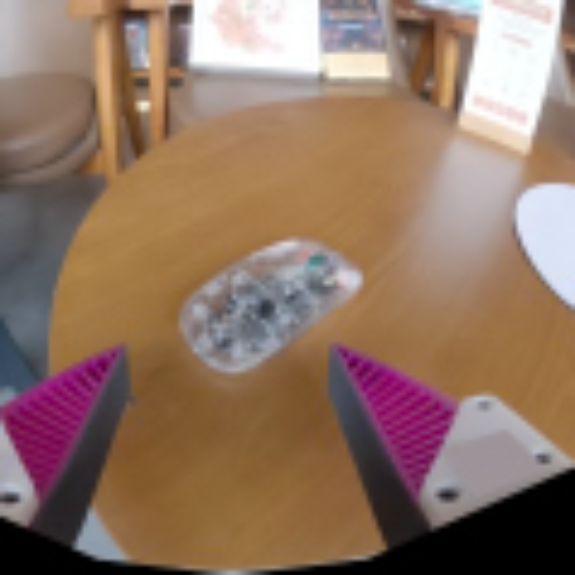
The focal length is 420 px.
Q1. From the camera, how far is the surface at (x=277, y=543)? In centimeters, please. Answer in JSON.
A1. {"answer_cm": 16.6}

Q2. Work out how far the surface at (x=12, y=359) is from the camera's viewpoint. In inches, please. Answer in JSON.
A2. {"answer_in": 23.6}

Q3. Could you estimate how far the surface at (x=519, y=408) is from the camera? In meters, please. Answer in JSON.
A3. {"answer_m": 0.221}

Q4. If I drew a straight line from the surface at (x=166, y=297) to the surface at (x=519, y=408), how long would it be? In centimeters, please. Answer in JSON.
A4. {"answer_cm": 23.2}

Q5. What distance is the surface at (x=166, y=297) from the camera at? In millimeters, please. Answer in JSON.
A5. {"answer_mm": 260}

